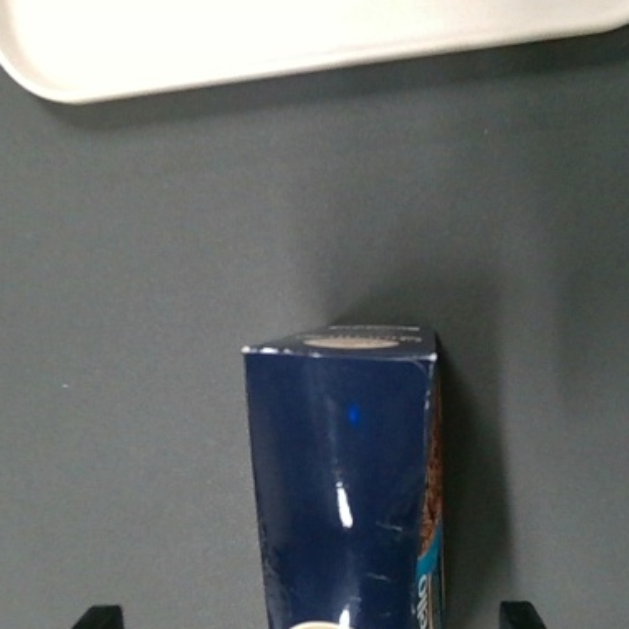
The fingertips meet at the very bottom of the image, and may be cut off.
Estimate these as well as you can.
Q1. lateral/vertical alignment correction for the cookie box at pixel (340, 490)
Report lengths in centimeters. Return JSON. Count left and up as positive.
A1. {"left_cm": -0.9, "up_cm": 3.6}

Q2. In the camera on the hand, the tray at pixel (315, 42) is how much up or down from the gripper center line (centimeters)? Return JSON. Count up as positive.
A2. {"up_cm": 16.6}

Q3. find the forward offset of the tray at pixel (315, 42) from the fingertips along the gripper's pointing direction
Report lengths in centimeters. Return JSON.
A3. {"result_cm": 9.2}

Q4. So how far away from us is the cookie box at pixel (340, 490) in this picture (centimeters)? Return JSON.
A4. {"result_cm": 13.8}

